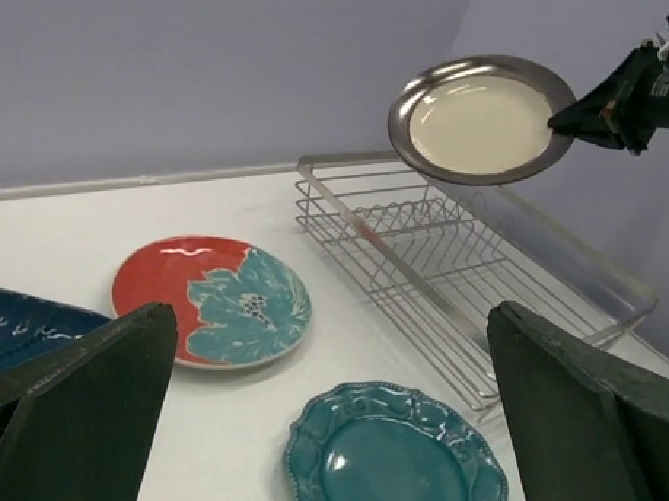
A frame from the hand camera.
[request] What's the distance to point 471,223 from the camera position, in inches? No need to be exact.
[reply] Around 38 in.
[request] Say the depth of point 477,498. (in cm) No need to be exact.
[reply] Around 50 cm.
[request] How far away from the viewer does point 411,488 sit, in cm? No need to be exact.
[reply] Around 50 cm.
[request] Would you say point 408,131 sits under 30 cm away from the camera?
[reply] No.
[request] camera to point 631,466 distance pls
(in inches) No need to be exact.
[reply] Around 3 in.
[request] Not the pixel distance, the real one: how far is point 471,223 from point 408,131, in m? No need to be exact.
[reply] Around 0.33 m.
